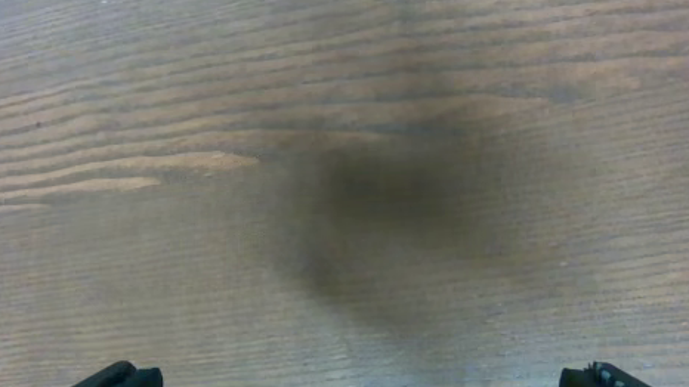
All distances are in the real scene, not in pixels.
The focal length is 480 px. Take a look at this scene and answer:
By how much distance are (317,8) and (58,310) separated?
231mm

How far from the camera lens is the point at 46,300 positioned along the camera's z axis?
277 mm

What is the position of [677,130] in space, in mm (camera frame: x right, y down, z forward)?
(167, -31, 233)

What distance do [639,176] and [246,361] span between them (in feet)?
0.72

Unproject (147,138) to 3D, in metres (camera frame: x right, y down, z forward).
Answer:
(-0.118, -0.033, 0.294)

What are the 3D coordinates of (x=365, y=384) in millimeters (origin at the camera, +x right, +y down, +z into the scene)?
(11, 94, 229)

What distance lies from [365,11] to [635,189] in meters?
0.18

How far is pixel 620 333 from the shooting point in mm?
213

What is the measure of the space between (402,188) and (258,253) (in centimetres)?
8.5

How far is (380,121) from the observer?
26.6 cm

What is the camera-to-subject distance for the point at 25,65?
0.33m

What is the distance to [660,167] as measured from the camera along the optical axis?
23.0 cm

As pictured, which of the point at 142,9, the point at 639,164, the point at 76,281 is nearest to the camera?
the point at 639,164

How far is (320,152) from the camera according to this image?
0.881 ft

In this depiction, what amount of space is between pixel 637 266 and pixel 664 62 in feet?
0.36

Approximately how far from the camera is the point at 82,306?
0.890 ft

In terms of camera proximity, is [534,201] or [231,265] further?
[231,265]

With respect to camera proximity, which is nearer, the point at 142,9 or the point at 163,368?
the point at 163,368

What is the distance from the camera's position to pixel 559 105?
24.9 centimetres

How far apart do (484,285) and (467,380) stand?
0.150 feet

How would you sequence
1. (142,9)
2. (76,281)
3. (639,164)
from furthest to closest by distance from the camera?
(142,9) → (76,281) → (639,164)

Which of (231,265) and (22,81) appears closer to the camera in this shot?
(231,265)

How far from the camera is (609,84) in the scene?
9.71 inches
